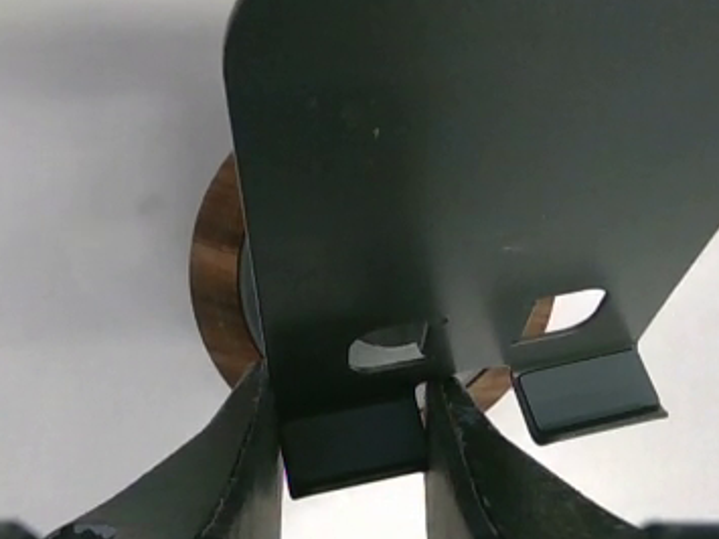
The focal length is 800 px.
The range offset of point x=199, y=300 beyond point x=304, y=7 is 5 inches.
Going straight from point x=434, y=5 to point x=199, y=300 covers 5 inches.
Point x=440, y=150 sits 3 inches from the camera.
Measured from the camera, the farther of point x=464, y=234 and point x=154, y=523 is point x=464, y=234.
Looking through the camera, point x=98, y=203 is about 8 inches away.
